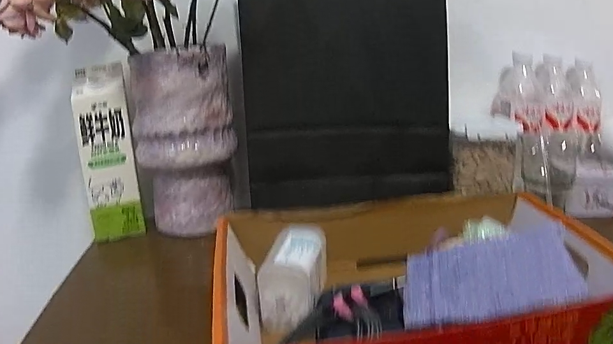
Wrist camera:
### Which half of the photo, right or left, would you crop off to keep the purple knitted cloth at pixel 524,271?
left

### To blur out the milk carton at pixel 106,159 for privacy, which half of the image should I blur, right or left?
left

